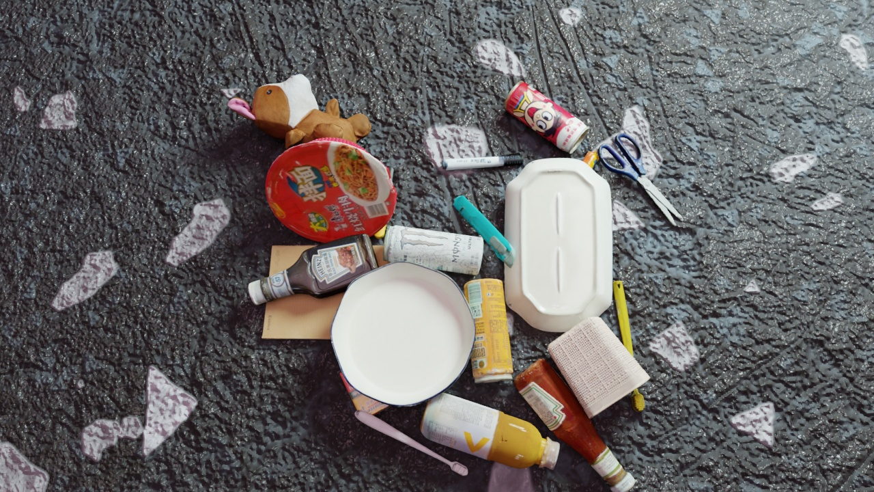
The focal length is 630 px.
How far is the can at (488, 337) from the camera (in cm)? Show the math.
Endpoints: (483, 278), (493, 381)
True size ≈ 15.1 cm
Size in the image = √((493 - 483)² + (381 - 278)²) = 103 px
Distance from the camera = focal length × true size / size in the image = 630 × 15.1 / 103 = 92.4 cm
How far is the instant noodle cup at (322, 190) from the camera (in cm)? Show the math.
Endpoints: (264, 190), (395, 190)
True size ≈ 19.8 cm
Size in the image = 395 - 264 = 131 px
Distance from the camera = focal length × true size / size in the image = 630 × 19.8 / 131 = 95.2 cm
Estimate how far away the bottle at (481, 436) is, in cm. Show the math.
Endpoints: (424, 412), (557, 457)
True size ≈ 19.5 cm
Size in the image = √((557 - 424)² + (457 - 412)²) = 140 px
Distance from the camera = focal length × true size / size in the image = 630 × 19.5 / 140 = 87.8 cm
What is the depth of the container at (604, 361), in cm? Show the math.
Endpoints: (572, 327), (620, 399)
True size ≈ 12.0 cm
Size in the image = √((620 - 572)² + (399 - 327)²) = 87 px
Distance from the camera = focal length × true size / size in the image = 630 × 12.0 / 87 = 86.9 cm
